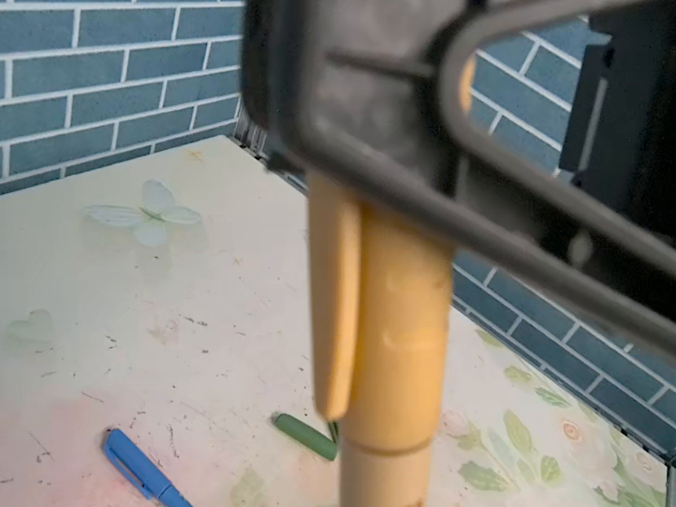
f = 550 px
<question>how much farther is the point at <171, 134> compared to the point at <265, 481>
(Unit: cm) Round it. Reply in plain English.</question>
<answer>Along the depth axis, the point at <171, 134> lies beyond the point at <265, 481> by 28 cm.</answer>
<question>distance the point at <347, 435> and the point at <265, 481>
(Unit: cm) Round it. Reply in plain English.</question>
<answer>The point at <347, 435> and the point at <265, 481> are 38 cm apart.</answer>
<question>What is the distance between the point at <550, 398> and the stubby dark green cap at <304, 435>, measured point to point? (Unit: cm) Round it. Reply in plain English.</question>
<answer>In the real scene, the point at <550, 398> and the stubby dark green cap at <304, 435> are separated by 31 cm, point to point.</answer>
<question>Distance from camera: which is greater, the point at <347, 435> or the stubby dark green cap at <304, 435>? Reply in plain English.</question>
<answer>Looking at the point at <347, 435> and the stubby dark green cap at <304, 435>, the one further back is the stubby dark green cap at <304, 435>.</answer>
